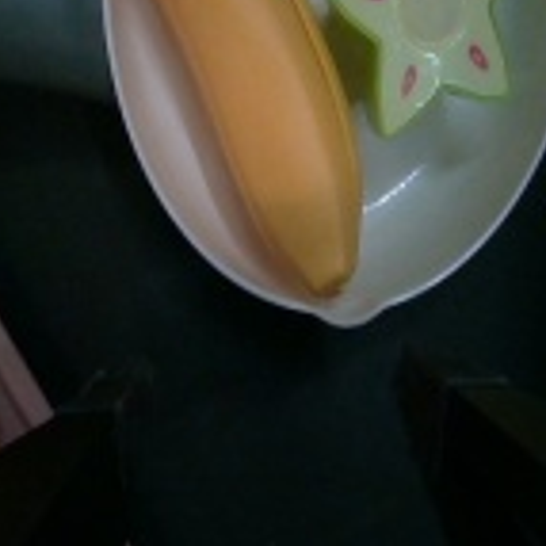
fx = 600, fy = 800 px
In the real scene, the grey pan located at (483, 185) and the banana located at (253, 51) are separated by 2.9 in, point to point.
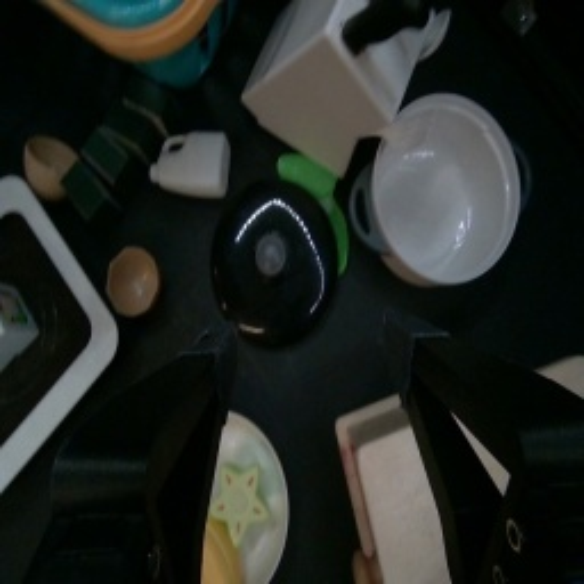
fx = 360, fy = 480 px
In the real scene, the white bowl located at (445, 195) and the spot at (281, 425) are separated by 8.7 in, point to point.
